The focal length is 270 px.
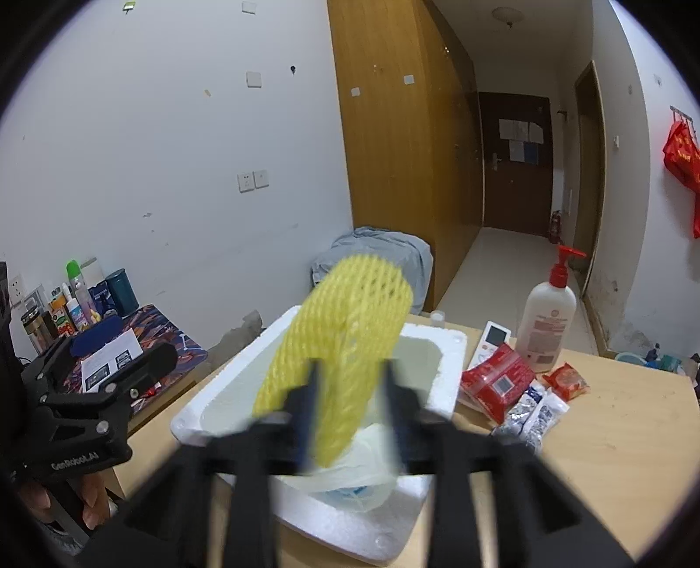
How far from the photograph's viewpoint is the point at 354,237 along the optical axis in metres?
1.74

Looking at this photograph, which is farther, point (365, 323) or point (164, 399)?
point (164, 399)

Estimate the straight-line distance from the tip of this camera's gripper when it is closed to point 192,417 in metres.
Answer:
0.13

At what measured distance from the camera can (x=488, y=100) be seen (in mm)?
2579

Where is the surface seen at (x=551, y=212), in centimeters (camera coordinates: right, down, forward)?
(280.0, -119.0, 284.4)

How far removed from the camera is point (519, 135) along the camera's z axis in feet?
8.54

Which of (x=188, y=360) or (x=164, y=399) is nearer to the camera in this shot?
(x=164, y=399)

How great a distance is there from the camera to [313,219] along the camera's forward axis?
58.65 inches

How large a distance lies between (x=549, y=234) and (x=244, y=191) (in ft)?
12.17

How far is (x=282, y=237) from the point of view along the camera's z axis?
1327 mm

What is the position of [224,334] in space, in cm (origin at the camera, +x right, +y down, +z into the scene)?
(-58.7, 17.4, 114.2)

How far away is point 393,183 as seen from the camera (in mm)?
1528

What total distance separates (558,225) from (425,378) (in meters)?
3.86

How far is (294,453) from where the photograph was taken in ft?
0.22

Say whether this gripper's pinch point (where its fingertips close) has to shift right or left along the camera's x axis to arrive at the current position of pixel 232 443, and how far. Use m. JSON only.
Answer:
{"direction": "left", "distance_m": 0.036}

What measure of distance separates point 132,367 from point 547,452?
1.321 ft

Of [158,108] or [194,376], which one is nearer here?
[194,376]

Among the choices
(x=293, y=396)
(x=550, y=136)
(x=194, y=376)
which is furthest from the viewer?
(x=550, y=136)

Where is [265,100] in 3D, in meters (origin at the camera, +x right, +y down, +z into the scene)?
(-0.416, -0.963, 0.998)

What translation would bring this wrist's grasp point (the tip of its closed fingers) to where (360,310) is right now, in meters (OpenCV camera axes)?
(0.004, -0.030, 0.003)

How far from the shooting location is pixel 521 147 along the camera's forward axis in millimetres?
2676

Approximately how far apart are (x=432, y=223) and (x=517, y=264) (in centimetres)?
153.5

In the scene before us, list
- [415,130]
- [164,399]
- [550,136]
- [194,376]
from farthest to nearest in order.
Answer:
[550,136] > [415,130] > [194,376] > [164,399]

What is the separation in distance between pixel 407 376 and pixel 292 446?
0.572 ft

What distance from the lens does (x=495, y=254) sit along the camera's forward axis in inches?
104.54

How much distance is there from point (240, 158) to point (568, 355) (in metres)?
1.30

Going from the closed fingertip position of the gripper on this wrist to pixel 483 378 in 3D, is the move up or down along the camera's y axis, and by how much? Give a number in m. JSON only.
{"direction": "down", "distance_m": 0.062}
